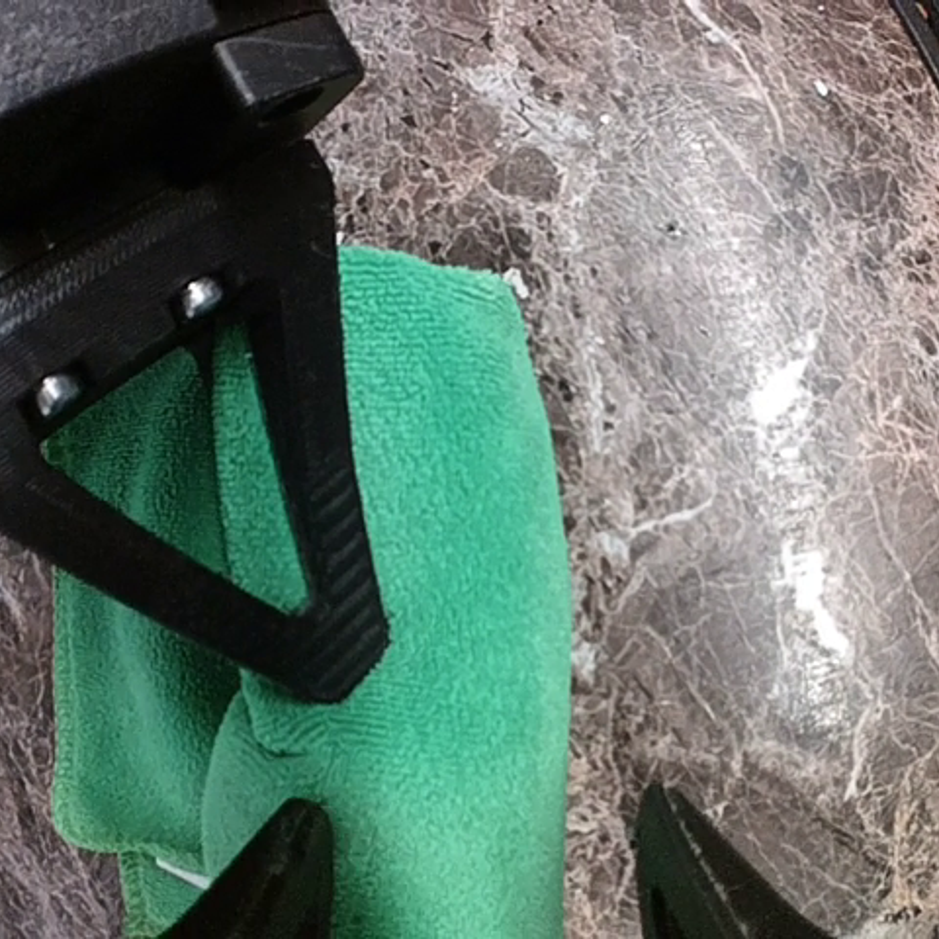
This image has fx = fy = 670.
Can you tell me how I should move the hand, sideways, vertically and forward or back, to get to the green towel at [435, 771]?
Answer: left by 0.3 inches, up by 0.2 inches and forward by 0.3 inches
